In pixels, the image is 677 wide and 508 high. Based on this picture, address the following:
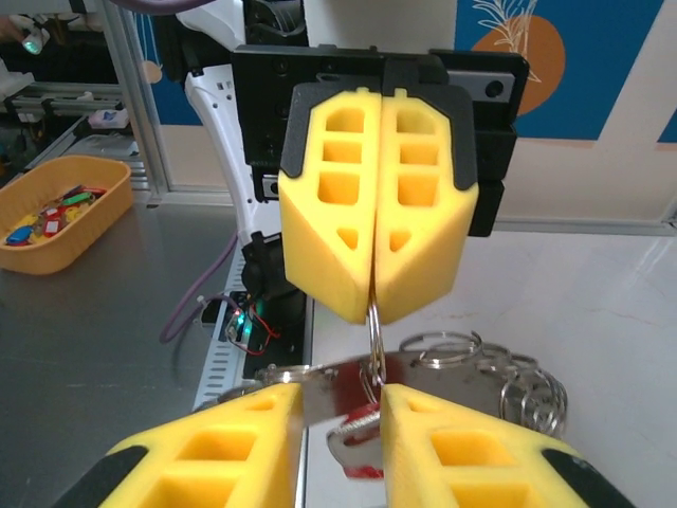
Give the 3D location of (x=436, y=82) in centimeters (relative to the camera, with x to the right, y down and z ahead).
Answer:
(3.1, -5.3, 12.7)

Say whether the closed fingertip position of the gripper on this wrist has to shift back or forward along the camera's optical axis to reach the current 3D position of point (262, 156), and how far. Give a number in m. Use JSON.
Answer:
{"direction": "forward", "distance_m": 0.065}

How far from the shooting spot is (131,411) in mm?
453

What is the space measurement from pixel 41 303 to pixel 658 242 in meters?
0.990

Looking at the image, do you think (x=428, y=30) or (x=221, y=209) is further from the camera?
(x=221, y=209)

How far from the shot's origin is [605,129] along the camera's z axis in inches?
28.32

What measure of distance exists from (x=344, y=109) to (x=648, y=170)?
2.930ft

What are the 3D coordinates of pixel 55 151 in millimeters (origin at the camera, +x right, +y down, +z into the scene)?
(-598, -217, 877)

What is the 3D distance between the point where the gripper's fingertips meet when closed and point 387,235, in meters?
0.039

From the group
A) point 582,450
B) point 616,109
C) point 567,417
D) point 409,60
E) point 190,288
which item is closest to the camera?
point 409,60

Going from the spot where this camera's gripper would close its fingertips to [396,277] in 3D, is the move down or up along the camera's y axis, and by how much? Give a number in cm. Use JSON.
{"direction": "up", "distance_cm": 2.8}

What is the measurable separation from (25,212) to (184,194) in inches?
9.89

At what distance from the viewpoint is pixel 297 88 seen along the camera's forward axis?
0.120m

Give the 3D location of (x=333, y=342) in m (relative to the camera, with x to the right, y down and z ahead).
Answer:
(-0.003, 0.114, 0.536)

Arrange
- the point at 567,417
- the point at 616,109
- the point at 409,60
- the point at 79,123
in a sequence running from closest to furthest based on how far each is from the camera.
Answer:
the point at 409,60, the point at 567,417, the point at 616,109, the point at 79,123

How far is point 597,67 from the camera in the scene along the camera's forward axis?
0.648 m

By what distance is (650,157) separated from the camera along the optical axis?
75.8 cm

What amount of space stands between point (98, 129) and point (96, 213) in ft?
1.341

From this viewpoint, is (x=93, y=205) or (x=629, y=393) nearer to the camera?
(x=629, y=393)

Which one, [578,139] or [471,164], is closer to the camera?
[471,164]

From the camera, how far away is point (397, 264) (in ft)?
0.298

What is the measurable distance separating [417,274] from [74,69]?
4.545 feet

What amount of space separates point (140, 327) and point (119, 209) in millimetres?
252

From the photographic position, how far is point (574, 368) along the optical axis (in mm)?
521

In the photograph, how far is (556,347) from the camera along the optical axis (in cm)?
54.5

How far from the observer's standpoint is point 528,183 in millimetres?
792

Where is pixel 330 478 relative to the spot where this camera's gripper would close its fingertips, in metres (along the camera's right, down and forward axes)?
(-0.007, 0.190, 0.317)
